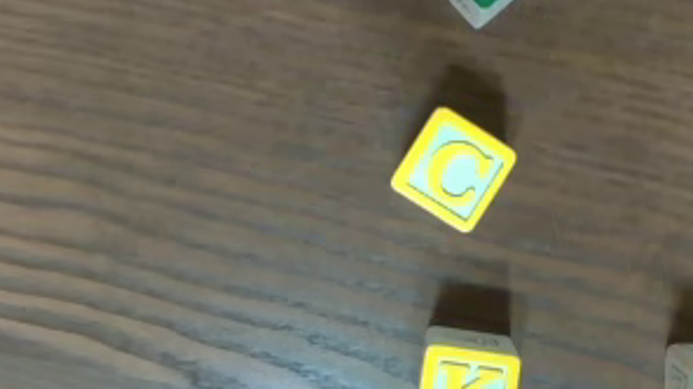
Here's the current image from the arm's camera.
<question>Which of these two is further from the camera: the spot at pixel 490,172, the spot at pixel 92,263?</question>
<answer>Comparing the spot at pixel 490,172 with the spot at pixel 92,263, the object at greater depth is the spot at pixel 92,263.</answer>
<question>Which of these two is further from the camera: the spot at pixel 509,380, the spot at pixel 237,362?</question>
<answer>Comparing the spot at pixel 509,380 with the spot at pixel 237,362, the object at greater depth is the spot at pixel 237,362.</answer>
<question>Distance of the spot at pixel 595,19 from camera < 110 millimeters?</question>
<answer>No.</answer>
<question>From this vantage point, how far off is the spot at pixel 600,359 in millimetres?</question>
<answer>From the viewpoint of this photo, the spot at pixel 600,359 is 260 millimeters away.</answer>
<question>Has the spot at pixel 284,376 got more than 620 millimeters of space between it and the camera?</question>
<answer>No.</answer>
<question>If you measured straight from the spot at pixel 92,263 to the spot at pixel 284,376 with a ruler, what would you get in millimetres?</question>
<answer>distance from the spot at pixel 92,263 to the spot at pixel 284,376 is roughly 79 millimeters</answer>
